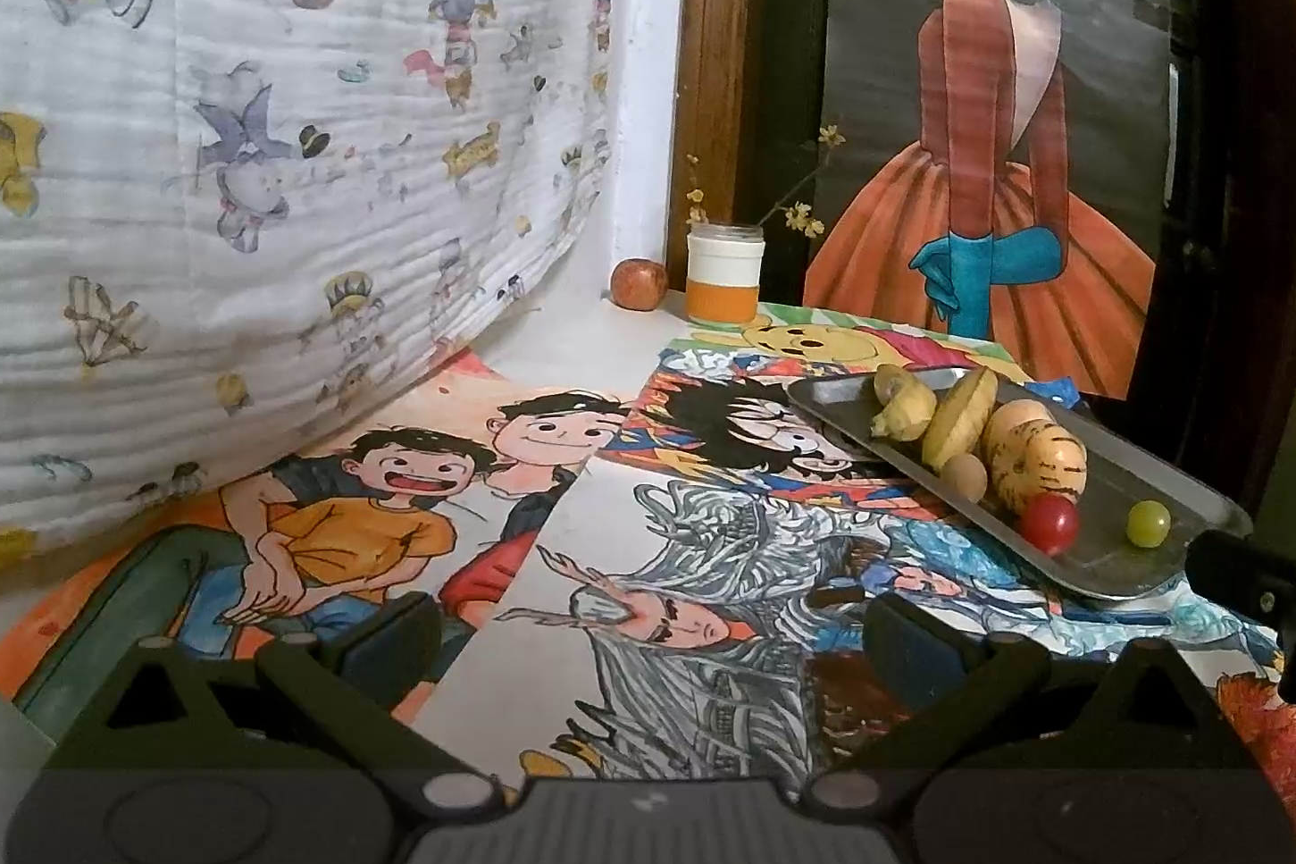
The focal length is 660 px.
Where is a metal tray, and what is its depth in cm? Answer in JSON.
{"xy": [1104, 566], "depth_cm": 26.5}
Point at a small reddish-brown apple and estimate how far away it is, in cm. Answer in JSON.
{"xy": [638, 280], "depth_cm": 72.3}
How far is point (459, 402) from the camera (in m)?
0.405
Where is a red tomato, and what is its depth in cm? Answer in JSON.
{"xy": [1049, 518], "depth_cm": 27.2}
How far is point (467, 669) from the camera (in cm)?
18.6
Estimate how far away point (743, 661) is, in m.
0.202
